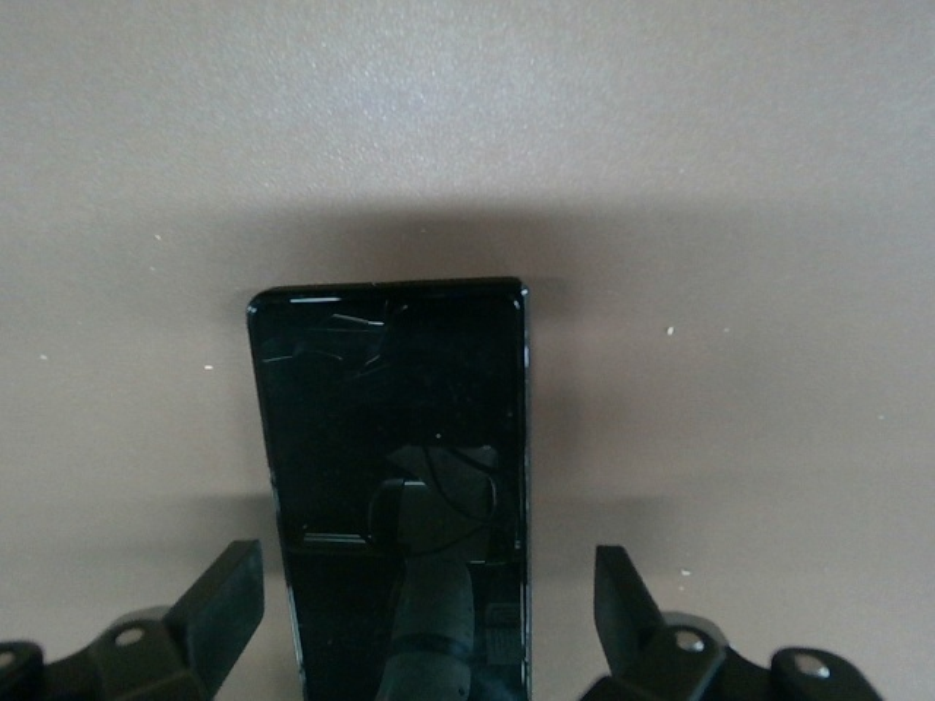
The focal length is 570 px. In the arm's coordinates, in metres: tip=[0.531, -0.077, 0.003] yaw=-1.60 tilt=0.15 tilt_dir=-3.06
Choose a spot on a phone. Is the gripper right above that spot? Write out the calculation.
Phone: at (392, 424)
Going straight down, the gripper lands at: (433, 558)
Offset right in the picture ≈ -0.009 m
Offset up in the picture ≈ 0.046 m
Picture right, in the arm's axes = (cos(yaw), sin(yaw)) = (cos(-1.60), sin(-1.60)) = (-0.029, -1.000)
Picture up, in the arm's axes = (-sin(yaw), cos(yaw)) = (1.000, -0.029)
Move = offset right · picture right + offset up · picture up = -0.009 · (-0.029, -1.000) + 0.046 · (1.000, -0.029) = (0.046, 0.008) m
New position = tip + move = (0.531, -0.077) + (0.046, 0.008) = (0.577, -0.069) m
Length of the move = √(0.046² + 0.008²) = 0.047 m
Lined up (within 0.02 m)? 0.047 ≥ 0.02, so no
